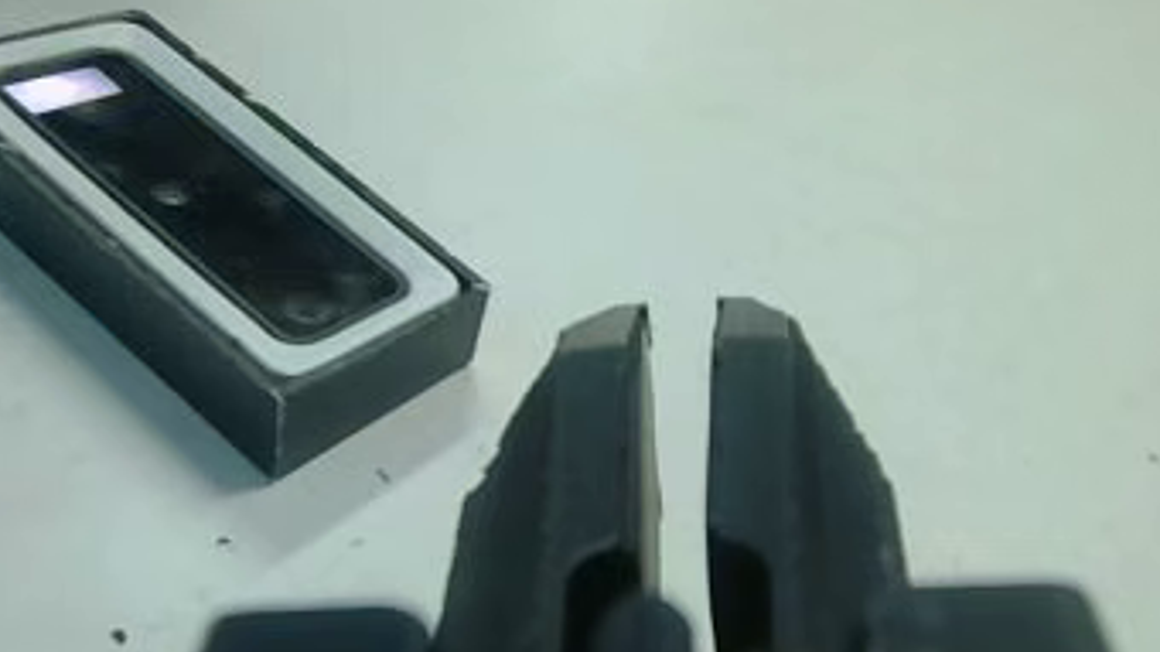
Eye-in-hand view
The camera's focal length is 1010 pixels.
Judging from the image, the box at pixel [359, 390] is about 11 cm long.
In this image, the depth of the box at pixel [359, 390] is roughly 18 cm.
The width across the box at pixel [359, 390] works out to 5 cm.
